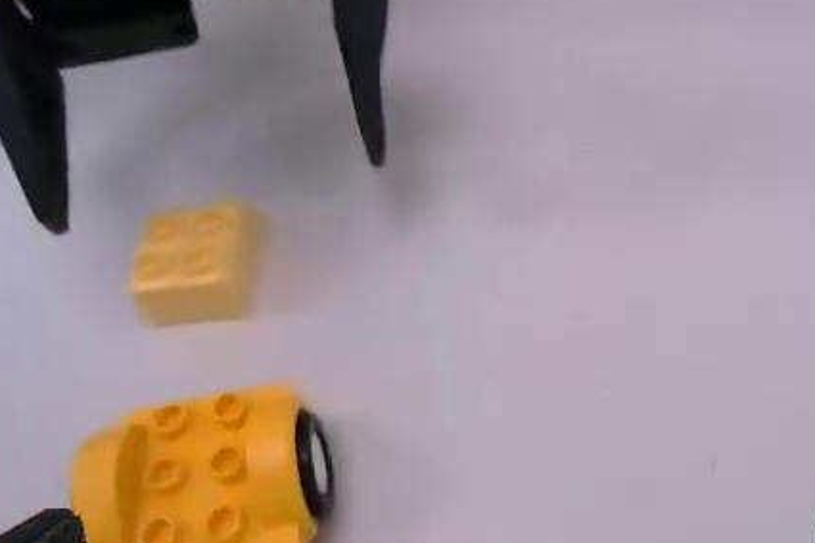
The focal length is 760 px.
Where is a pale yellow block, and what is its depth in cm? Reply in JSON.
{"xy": [196, 258], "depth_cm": 24.2}
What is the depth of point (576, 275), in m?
0.244
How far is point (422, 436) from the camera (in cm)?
21.4
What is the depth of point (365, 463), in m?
0.210
